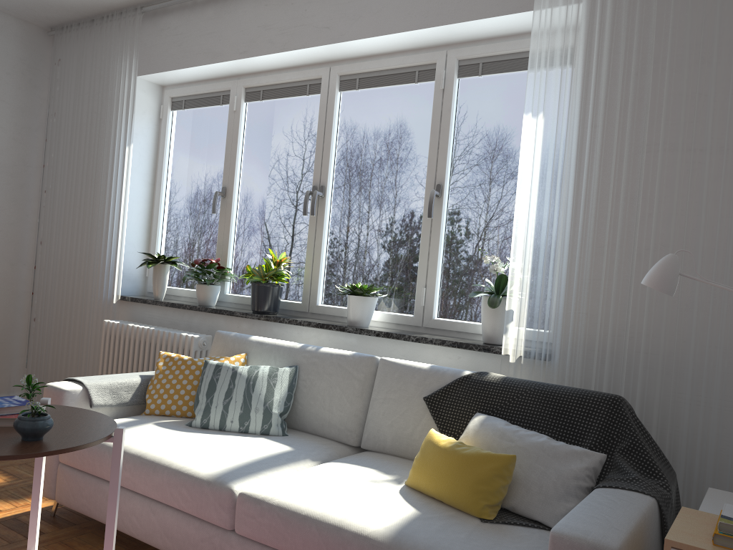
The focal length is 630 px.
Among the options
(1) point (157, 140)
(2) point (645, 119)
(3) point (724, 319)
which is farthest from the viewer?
(1) point (157, 140)

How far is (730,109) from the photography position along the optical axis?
2334 mm

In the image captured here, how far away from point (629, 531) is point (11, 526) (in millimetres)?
2472

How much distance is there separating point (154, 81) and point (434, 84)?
2.19 metres

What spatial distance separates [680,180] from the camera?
243 cm

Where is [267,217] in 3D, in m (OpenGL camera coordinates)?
(-0.62, 0.43, -4.00)

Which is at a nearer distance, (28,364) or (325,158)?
(325,158)

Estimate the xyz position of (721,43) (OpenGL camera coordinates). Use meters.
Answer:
(1.32, 0.90, -2.37)

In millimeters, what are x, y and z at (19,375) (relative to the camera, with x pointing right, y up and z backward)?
(-2712, -700, -4963)

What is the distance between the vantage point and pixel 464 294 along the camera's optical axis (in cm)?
323

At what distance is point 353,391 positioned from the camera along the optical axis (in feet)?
9.25

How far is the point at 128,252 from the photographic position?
4.43 m

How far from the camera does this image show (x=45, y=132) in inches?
196

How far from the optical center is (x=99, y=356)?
4095mm

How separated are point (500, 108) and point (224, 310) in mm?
1922

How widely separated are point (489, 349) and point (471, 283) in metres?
0.48

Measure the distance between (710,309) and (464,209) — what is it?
1287 millimetres

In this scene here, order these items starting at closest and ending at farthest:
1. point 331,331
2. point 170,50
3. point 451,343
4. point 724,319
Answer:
point 724,319 → point 451,343 → point 331,331 → point 170,50

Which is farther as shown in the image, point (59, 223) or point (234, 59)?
point (59, 223)

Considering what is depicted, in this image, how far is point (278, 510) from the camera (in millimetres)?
2041

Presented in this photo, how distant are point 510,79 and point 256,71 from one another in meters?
1.71

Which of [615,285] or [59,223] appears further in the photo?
[59,223]

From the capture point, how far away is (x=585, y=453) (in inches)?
81.9
